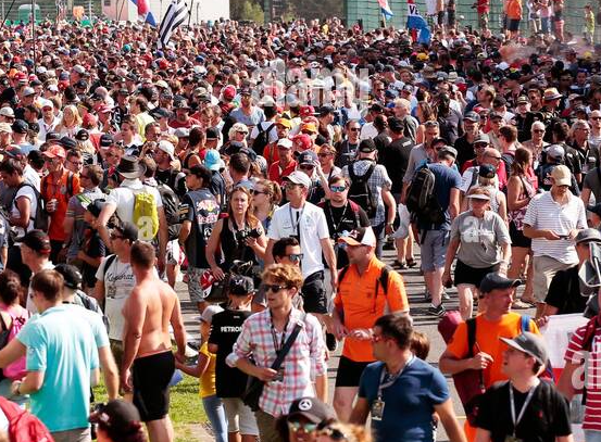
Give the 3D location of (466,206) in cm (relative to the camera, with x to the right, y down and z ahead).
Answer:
(154, -13, 1663)

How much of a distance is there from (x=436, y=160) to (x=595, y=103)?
6.14 metres

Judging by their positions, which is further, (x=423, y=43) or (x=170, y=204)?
(x=423, y=43)

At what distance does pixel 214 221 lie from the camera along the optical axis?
15.8 meters

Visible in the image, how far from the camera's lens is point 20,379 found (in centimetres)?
989

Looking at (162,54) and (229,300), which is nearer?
(229,300)

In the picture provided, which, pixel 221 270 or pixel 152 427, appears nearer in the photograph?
pixel 152 427

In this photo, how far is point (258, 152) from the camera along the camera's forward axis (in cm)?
2094

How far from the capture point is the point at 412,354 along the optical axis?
363 inches

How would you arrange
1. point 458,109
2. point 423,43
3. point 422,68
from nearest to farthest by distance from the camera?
point 458,109, point 422,68, point 423,43

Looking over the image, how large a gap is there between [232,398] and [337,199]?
488 centimetres

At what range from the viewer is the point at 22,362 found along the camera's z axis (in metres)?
9.92

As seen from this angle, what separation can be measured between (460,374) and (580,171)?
8560 mm

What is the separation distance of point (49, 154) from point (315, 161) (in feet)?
8.42

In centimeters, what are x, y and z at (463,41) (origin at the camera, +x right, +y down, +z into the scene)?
(449, -493, 4909)

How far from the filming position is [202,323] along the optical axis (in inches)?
514

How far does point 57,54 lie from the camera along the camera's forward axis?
43.8m

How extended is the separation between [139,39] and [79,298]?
4199 centimetres

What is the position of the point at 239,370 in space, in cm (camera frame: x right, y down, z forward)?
(-37, 91, 1094)

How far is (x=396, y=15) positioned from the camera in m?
68.0

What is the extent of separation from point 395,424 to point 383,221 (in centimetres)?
917

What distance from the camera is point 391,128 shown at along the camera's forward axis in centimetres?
2045

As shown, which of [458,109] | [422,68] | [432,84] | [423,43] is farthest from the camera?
[423,43]
